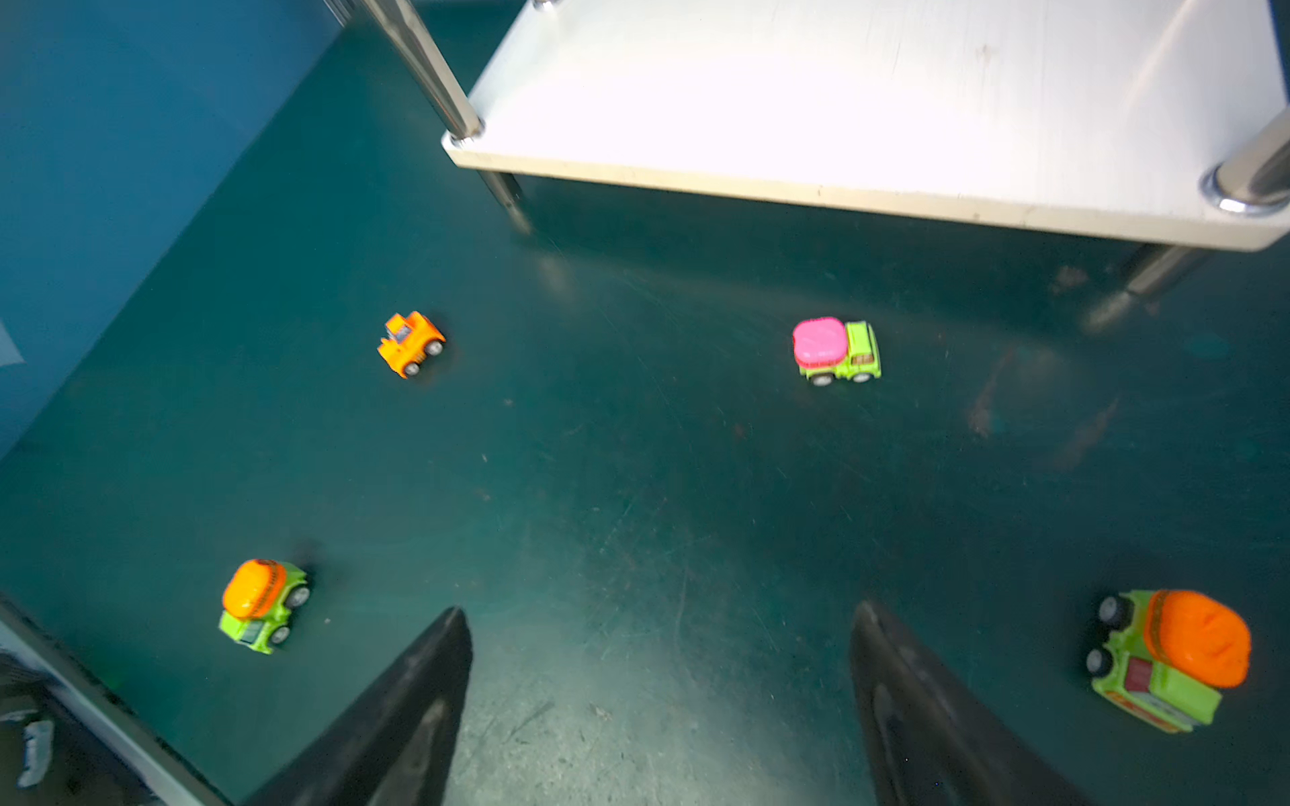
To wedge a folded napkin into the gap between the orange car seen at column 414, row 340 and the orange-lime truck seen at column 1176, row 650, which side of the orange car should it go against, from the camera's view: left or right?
Right

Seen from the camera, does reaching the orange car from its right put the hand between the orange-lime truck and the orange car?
Yes

